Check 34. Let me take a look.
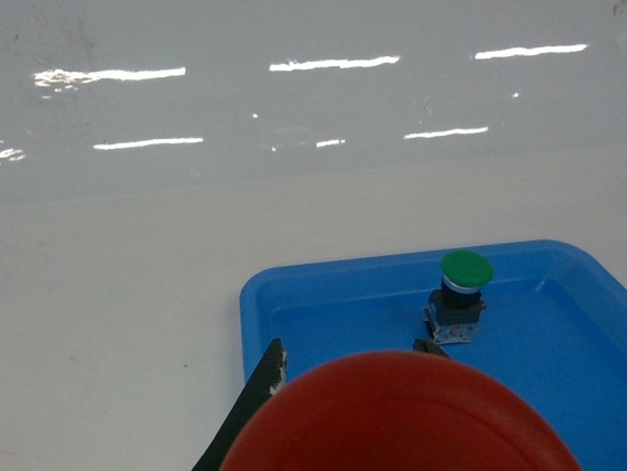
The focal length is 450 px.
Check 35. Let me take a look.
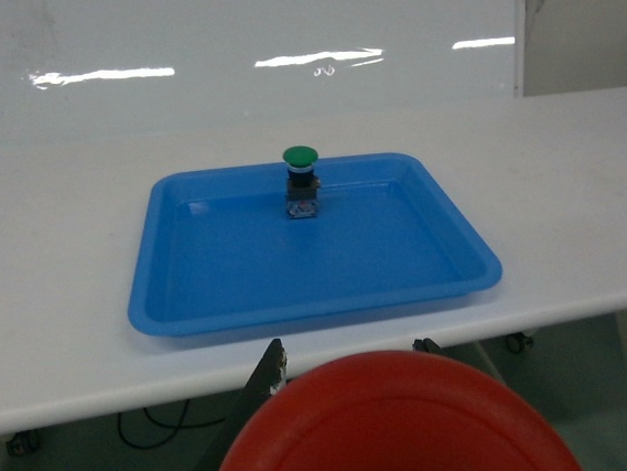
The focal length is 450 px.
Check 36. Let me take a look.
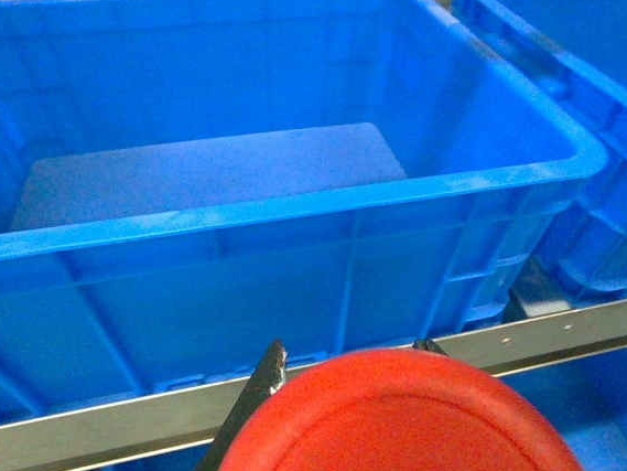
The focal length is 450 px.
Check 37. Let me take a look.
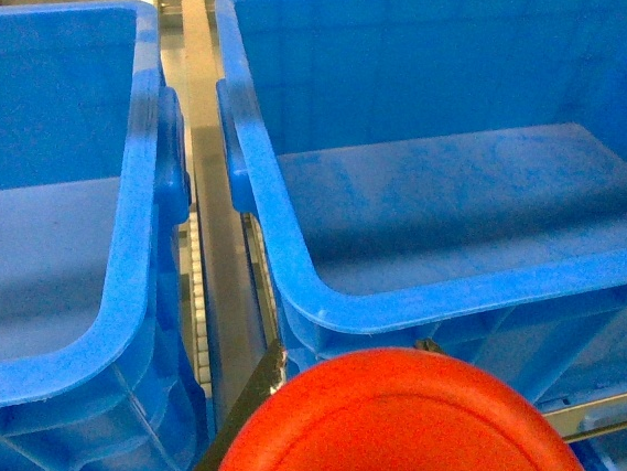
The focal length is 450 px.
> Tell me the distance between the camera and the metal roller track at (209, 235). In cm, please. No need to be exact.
About 37cm
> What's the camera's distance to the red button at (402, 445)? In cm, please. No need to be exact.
About 7cm
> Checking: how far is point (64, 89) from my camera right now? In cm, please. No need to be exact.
About 36cm
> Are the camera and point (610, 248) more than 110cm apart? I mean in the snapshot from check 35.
No
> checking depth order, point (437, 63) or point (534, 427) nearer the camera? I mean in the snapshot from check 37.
Point (534, 427)
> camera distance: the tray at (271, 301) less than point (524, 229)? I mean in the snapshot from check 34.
Yes
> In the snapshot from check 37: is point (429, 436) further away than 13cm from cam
No
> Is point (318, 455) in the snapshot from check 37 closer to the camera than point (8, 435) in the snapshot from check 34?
Yes
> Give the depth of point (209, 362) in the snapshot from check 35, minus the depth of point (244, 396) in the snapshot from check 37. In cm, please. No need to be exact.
28cm
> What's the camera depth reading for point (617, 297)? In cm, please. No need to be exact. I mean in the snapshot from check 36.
About 35cm
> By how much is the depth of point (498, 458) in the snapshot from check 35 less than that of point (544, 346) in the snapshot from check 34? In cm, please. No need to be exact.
30cm
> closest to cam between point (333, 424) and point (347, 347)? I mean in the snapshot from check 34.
Point (333, 424)
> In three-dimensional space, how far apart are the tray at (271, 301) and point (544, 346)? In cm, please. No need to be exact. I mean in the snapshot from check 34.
About 23cm
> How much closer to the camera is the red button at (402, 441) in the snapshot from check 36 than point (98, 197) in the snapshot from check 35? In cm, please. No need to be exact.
50cm
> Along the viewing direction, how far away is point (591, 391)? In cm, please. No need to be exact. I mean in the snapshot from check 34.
About 33cm
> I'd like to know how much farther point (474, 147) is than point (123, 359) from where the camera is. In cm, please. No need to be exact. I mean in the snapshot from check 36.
About 10cm
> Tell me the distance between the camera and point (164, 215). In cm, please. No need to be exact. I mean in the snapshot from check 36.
About 19cm
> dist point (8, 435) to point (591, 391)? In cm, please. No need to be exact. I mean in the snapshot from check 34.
About 43cm
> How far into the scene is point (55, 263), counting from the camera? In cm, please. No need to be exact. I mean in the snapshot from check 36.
About 19cm
